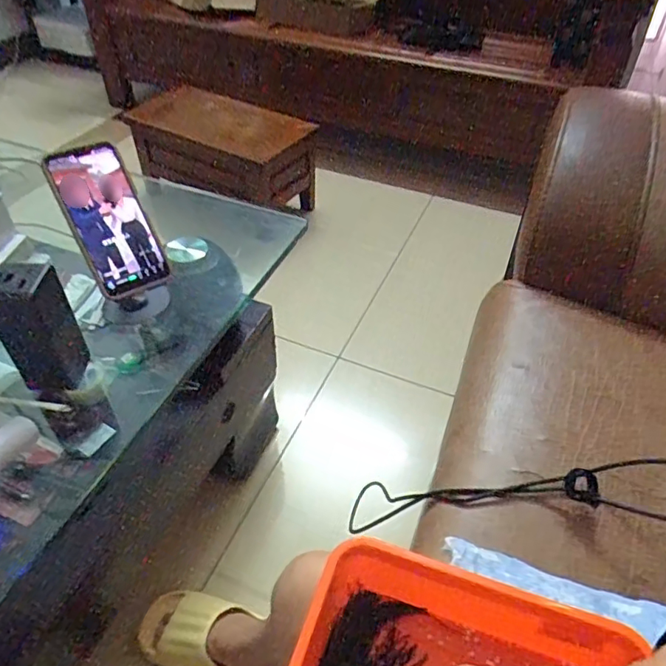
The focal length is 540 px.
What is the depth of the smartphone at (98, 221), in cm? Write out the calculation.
Edges: (70, 148), (138, 295)
True span parallel to the image plane: about 17.9 cm
Apparent span = sqrt((138 - 70)^2 + (295 - 148)^2) = 162 px
Distance = focal length * true span / apparent span = 540 * 17.9 / 162 = 59.7 cm
